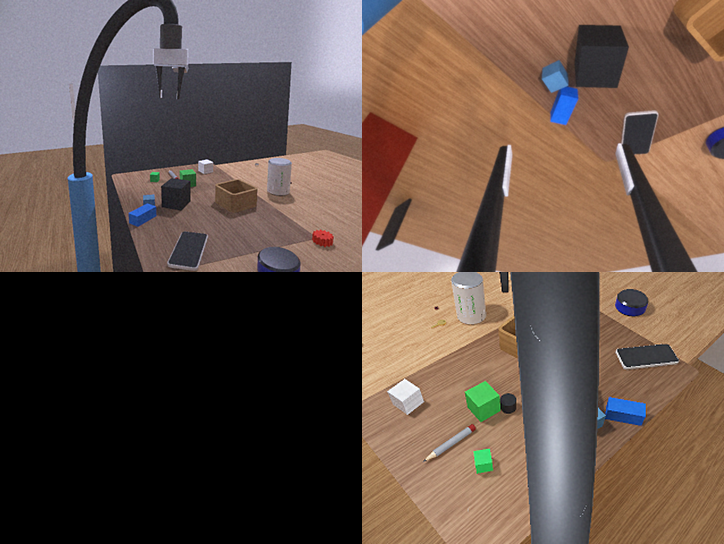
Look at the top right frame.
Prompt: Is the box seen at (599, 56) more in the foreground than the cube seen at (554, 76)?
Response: Yes.

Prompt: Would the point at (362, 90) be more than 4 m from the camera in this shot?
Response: No.

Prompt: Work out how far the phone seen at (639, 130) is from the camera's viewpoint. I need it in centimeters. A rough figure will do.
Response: 56 cm.

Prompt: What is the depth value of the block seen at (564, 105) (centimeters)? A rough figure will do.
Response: 49 cm.

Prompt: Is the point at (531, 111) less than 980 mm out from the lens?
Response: No.

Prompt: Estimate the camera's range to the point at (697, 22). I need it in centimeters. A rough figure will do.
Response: 39 cm.

